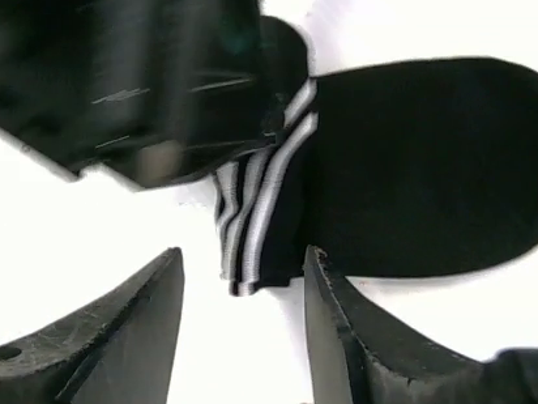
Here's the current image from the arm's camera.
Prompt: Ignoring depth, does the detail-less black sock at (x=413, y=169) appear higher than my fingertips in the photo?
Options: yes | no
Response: yes

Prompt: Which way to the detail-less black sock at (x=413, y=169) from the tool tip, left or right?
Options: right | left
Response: right

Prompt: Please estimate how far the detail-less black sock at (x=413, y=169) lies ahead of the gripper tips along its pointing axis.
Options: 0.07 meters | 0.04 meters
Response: 0.04 meters

